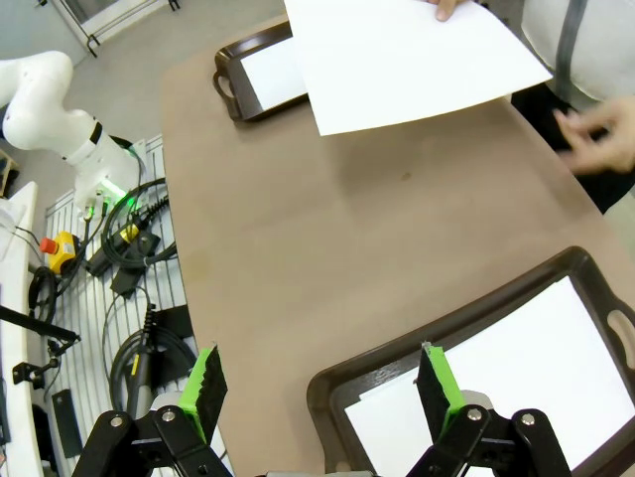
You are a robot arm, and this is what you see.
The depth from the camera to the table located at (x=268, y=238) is 19.6 in.
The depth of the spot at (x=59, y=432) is 22.0 in.
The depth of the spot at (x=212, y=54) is 29.7 in.
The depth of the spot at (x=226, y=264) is 19.5 in.
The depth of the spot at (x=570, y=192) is 16.9 in.
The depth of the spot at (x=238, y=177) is 22.0 in.
